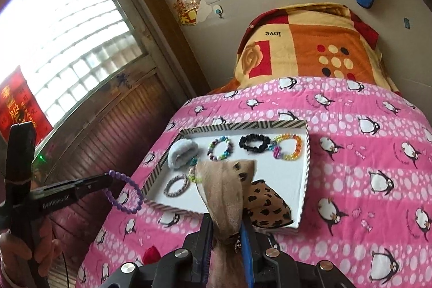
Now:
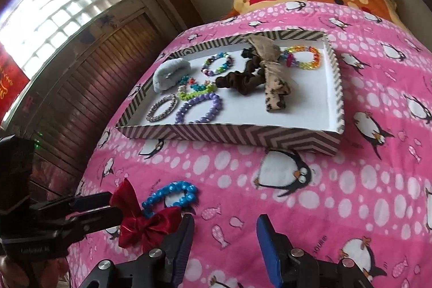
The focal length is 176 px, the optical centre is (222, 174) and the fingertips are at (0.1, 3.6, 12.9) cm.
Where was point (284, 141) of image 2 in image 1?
[264, 229]
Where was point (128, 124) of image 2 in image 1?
[148, 196]
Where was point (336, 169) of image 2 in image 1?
[298, 245]
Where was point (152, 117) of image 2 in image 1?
[168, 192]
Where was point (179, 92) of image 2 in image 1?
[189, 174]
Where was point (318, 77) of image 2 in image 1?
[296, 167]
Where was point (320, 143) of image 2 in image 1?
[285, 231]
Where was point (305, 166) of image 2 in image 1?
[276, 244]
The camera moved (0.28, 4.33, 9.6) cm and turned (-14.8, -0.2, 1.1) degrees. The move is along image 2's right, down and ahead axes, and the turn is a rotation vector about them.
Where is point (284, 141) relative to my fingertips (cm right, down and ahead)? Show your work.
Match in image 1: (264, 229)
Lens distortion: too large to triangulate
Depth ≈ 15.0 cm
Right of the camera ≈ 5.6 cm
Down from the camera ≈ -2.9 cm
From the fingertips = (right, down, depth) − fingertips = (5.6, -2.9, 15.0) − (0.1, 3.6, 12.9) = (5.5, -6.5, 2.1) cm
Between the fingers? no
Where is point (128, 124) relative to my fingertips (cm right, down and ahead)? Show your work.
Match in image 1: (148, 196)
Lens distortion: too large to triangulate
Depth ≈ 27.9 cm
Right of the camera ≈ -17.2 cm
Down from the camera ≈ -9.1 cm
From the fingertips = (right, down, depth) − fingertips = (-17.2, -9.1, 27.9) − (0.1, 3.6, 12.9) = (-17.3, -12.7, 15.0) cm
Between the fingers? no
